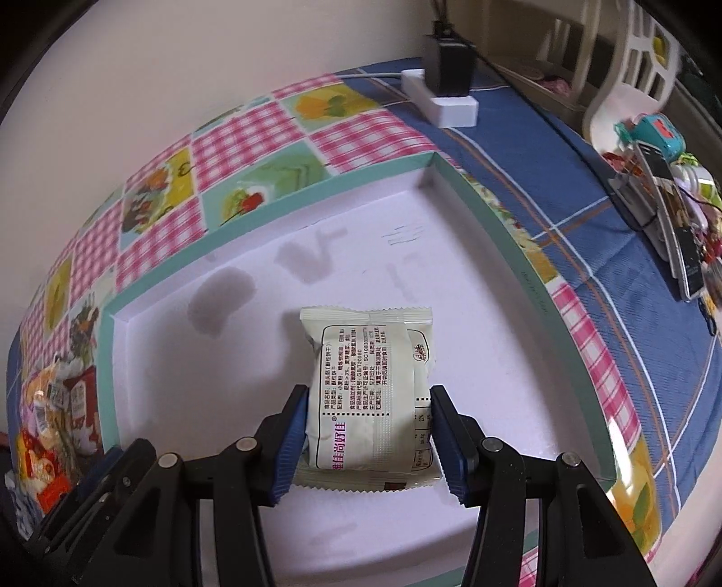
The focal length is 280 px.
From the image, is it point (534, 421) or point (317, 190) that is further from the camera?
point (317, 190)

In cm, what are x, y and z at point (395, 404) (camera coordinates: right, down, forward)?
(1.2, 3.4, 10.5)

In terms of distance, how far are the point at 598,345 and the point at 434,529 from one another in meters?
0.150

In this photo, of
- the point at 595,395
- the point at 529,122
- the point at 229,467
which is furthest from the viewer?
the point at 529,122

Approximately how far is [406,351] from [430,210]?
112mm

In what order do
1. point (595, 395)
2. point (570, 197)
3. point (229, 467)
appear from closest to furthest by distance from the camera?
1. point (229, 467)
2. point (595, 395)
3. point (570, 197)

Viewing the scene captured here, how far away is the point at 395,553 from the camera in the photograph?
108mm

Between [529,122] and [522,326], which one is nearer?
[522,326]

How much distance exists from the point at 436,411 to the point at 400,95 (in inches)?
13.56

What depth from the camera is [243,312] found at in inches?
6.53

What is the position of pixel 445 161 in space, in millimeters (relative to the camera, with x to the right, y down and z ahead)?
(56, -109, 166)

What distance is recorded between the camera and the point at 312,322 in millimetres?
127

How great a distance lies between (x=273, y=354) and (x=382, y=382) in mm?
76

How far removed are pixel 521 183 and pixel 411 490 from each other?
23.8 centimetres

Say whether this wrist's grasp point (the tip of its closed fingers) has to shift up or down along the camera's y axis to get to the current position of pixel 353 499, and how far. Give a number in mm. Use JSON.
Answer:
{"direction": "down", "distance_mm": 57}

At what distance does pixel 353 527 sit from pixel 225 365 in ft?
0.392

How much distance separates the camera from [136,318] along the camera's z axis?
0.569 feet

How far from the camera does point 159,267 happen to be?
0.153 metres

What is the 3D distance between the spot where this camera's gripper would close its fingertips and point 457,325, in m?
0.063

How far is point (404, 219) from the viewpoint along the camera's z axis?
17.8 cm

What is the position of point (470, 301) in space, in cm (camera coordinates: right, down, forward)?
(6.1, -1.0, 15.3)

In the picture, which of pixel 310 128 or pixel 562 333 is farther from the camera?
pixel 310 128

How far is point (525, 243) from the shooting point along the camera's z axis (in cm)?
16.4

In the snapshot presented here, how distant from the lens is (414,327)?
0.132m

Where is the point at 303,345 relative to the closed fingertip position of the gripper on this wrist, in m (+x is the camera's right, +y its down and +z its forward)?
(-0.036, -0.021, 0.025)

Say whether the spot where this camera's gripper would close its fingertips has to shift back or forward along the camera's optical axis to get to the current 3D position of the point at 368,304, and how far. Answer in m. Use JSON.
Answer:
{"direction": "forward", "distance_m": 0.030}

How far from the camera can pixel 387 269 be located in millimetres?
166
